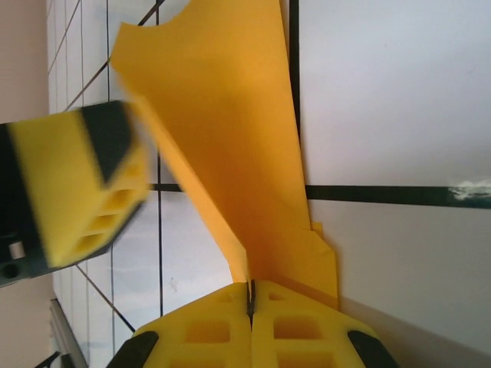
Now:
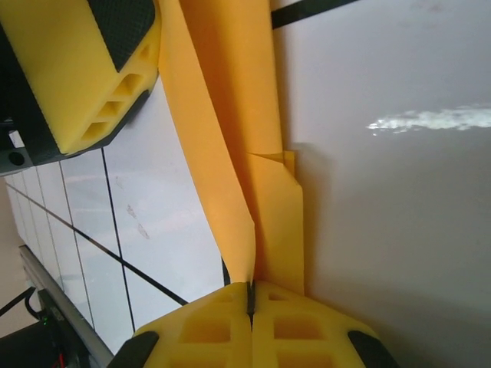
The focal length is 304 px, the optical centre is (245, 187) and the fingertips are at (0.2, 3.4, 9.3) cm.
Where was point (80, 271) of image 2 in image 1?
[111, 342]
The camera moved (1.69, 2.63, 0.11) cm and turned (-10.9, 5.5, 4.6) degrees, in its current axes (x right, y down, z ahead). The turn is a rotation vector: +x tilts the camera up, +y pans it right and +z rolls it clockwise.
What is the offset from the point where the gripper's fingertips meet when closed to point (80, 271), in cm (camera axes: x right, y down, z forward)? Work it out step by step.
Same point in image 1: (111, 342)
Lens distortion: too large to triangulate
Depth by eye ≈ 26.7 cm
Right of the camera ≈ -14.7 cm
Down from the camera ≈ 7.4 cm
Offset = (right, down, depth) - fingertips = (-14.7, 7.4, 26.7) - (0.2, 3.4, 9.3) = (-14.9, 4.0, 17.4) cm
Would closing now pinch that exact spot? no
